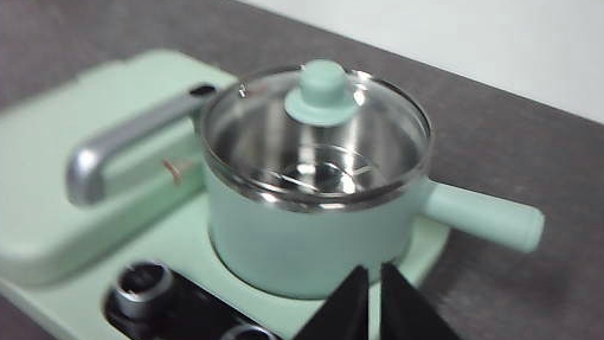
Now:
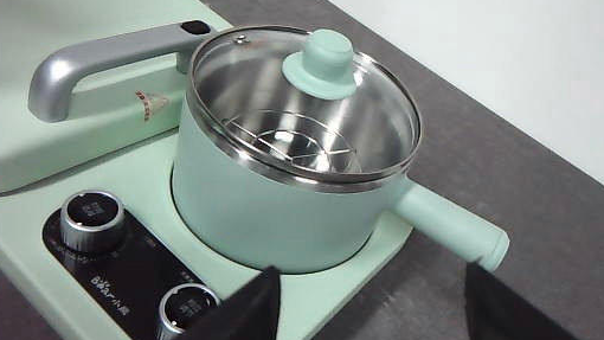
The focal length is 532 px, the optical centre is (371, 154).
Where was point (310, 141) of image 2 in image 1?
[332, 167]
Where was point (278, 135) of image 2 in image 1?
[301, 169]
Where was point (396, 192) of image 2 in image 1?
[420, 195]
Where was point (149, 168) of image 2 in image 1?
[188, 228]
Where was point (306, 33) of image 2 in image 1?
[300, 69]
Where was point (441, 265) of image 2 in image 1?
[489, 257]
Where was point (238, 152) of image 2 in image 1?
[263, 195]
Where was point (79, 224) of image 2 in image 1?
[133, 294]
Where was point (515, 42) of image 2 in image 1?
[515, 21]
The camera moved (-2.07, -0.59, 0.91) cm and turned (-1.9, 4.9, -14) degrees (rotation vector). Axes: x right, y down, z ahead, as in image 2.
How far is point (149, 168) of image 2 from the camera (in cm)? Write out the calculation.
Match in image 1: (188, 228)
Lens distortion: small
With the camera's turn undone = (188, 228) rotated by (1.9, -4.9, 14) degrees = (126, 159)
Disparity in x = 126 − 149 = -23 px
Pixels from centre = 126 − 371 = -245 px
Depth = (focal length × move right − pixels from centre × move ahead) / disparity = (532 × (-2.07) − (-245) × 0.91) / (-23) = (-1101.24 − (-222.95)) / (-23) = -878.29 / (-23) = 38.2 cm
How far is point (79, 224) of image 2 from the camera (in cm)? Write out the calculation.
Match in image 1: (133, 294)
Lens distortion: small
With the camera's turn undone = (133, 294) rotated by (1.9, -4.9, 14) degrees = (52, 212)
Disparity in x = 52 − 79 = -27 px
Pixels from centre = 52 − 371 = -319 px
Depth = (focal length × move right − pixels from centre × move ahead) / disparity = (532 × (-2.07) − (-319) × 0.91) / (-27) = (-1101.24 − (-290.29)) / (-27) = -810.95 / (-27) = 30.0 cm
